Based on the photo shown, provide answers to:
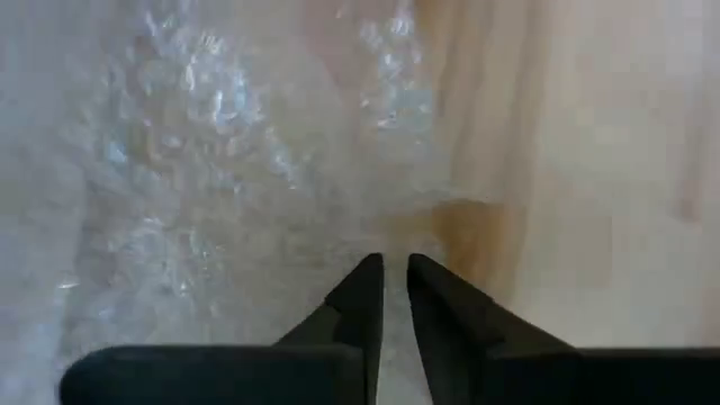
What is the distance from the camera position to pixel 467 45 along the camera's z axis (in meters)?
0.13

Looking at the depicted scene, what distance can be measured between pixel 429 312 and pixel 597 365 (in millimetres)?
51

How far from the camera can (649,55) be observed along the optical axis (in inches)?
6.10

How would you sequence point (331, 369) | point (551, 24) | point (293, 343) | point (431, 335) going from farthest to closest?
point (551, 24), point (431, 335), point (293, 343), point (331, 369)

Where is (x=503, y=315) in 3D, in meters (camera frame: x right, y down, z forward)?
(0.026, 0.020, 0.068)

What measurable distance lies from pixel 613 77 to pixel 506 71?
0.169ft

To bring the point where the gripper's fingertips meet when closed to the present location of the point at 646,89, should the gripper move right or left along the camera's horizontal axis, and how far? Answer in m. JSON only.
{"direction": "right", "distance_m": 0.111}

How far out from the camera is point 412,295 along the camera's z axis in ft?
0.33

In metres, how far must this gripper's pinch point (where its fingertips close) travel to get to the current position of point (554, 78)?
0.10

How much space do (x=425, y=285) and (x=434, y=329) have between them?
0.01 meters

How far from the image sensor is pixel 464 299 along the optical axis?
0.07 meters

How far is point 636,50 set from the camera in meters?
0.15

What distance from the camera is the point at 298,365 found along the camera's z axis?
0.04m

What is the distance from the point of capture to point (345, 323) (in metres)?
0.07

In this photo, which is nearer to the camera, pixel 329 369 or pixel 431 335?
pixel 329 369

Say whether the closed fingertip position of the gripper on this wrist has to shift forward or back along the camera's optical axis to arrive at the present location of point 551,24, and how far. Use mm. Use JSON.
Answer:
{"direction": "forward", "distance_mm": 33}

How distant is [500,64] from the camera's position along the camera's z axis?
137mm

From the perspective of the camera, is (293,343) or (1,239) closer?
(293,343)

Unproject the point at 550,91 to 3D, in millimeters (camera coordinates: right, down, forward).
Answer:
(74, -45, 142)

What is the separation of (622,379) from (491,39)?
0.427ft

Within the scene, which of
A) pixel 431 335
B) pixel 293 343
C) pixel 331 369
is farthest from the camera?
pixel 431 335

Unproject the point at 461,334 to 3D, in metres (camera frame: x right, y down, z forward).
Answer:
(0.018, 0.023, 0.065)

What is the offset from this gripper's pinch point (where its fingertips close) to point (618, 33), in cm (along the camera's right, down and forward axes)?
(9.7, -9.1, 4.1)

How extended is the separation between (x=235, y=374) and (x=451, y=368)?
49 millimetres

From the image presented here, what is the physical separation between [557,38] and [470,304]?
0.12 meters

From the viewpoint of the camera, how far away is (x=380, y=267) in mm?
99
